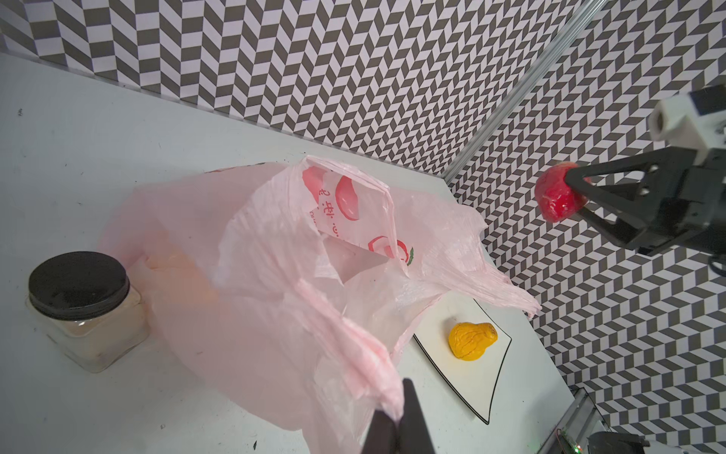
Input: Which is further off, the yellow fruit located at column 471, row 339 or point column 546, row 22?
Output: Point column 546, row 22.
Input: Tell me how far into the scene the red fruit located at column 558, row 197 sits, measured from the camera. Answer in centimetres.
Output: 27.0 centimetres.
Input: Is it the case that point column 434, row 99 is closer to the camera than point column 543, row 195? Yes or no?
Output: No.
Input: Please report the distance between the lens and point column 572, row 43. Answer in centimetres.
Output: 64.3 centimetres.
